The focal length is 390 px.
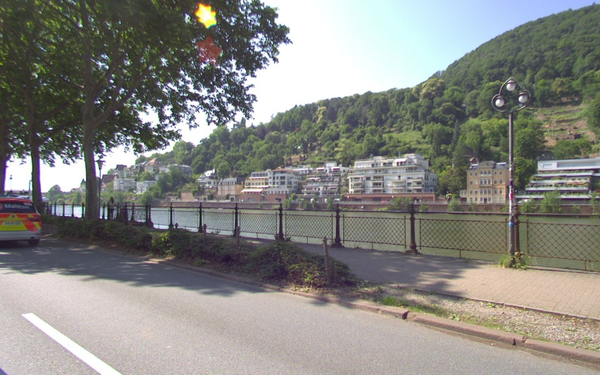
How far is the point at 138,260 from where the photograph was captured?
10523mm

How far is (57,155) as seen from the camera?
4334 cm

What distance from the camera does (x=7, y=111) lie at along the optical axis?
36.3 metres

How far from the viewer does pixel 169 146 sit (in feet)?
98.0

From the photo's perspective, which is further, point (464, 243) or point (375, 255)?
point (375, 255)

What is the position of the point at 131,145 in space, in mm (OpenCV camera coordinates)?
(-14296, -3434, 33495)

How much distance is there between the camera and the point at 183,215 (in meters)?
18.0

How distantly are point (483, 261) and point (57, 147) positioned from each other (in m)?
43.8

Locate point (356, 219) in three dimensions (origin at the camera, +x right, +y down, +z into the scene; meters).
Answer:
(1.66, 0.90, 11.33)

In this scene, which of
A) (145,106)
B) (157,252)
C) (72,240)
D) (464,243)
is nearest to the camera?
(464,243)

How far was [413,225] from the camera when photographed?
33.1ft

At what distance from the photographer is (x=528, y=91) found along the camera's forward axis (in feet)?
26.0

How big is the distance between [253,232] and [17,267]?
7352mm

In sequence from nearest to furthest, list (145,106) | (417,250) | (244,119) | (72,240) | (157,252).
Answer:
(417,250) < (157,252) < (72,240) < (244,119) < (145,106)

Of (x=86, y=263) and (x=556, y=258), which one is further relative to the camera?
(x=86, y=263)

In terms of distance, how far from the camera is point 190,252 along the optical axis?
9.86m

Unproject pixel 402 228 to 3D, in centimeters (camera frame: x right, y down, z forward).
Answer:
(269, 105, 1009)

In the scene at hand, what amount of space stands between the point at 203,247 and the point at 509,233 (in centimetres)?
701

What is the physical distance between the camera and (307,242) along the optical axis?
41.5ft

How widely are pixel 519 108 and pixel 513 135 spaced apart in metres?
0.56

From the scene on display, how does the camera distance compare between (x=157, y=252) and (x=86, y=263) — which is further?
(x=157, y=252)

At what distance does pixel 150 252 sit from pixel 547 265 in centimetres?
995

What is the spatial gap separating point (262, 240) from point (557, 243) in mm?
9313
